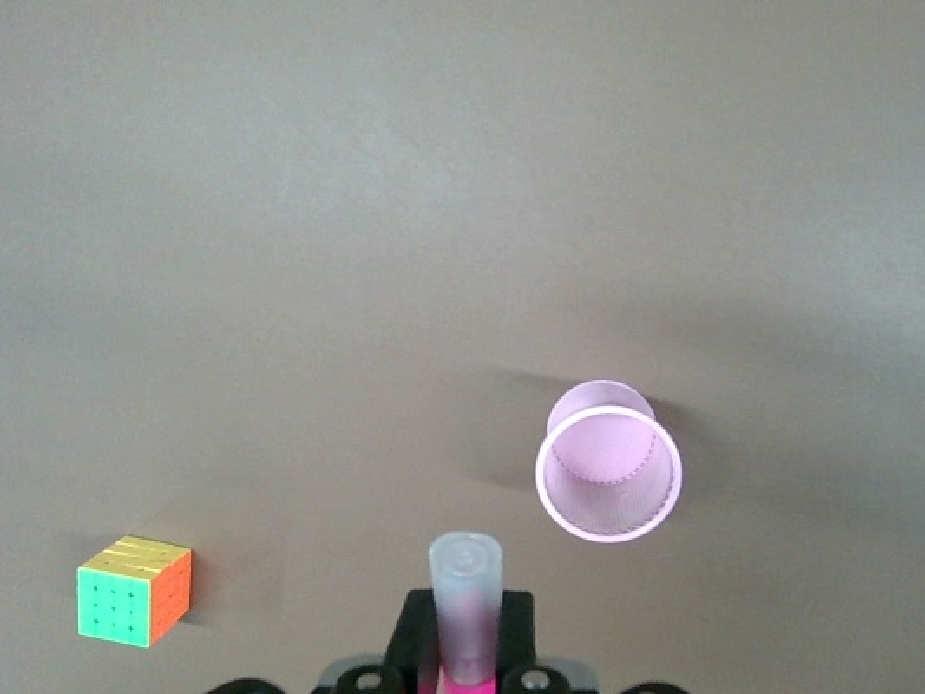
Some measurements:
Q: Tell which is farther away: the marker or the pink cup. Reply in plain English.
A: Checking the marker against the pink cup, the farther from the camera turns out to be the pink cup.
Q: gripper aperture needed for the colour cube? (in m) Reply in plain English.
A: A gripper closing on the colour cube needs an opening of about 0.086 m.
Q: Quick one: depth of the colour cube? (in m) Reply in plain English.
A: The camera depth at the colour cube is 0.510 m.
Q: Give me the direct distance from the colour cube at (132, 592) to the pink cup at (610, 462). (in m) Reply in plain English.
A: The colour cube and the pink cup sit about 0.378 m from each other.
